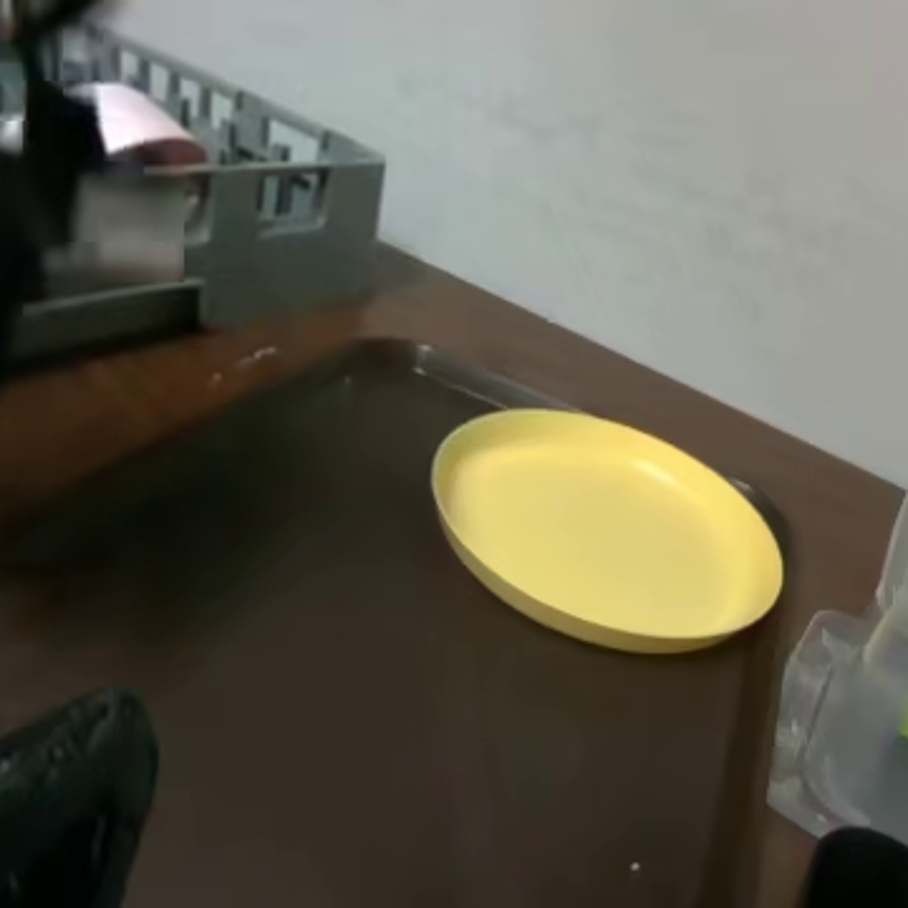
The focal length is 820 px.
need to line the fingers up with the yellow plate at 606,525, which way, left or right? Right.
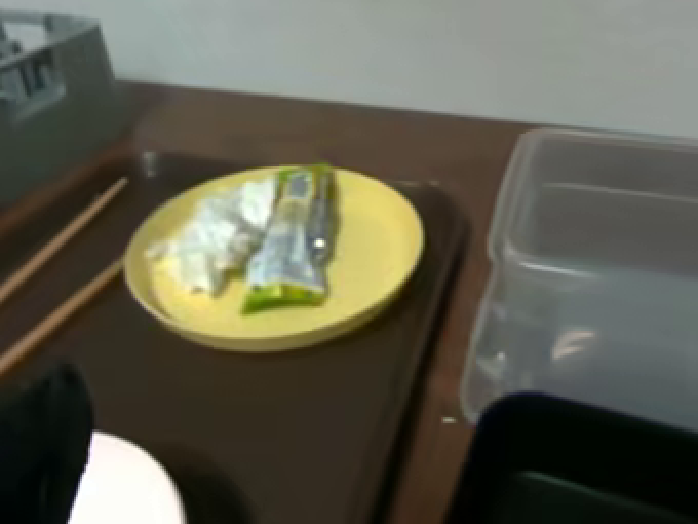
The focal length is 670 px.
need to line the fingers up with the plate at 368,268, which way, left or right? Left.
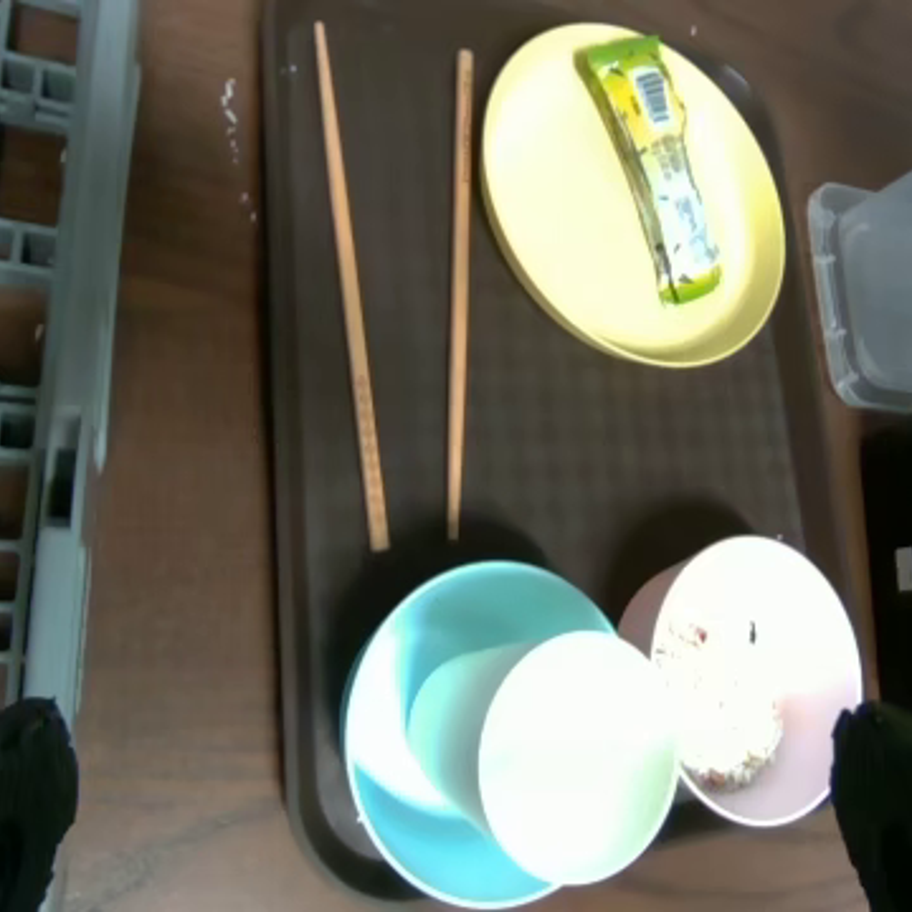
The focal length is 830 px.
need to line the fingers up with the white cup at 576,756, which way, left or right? Right.
